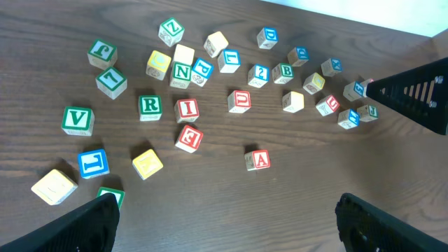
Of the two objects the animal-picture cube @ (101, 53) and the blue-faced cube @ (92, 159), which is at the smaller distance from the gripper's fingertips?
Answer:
blue-faced cube
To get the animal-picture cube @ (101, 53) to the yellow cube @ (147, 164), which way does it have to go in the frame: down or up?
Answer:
down
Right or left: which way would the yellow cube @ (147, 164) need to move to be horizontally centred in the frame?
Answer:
right
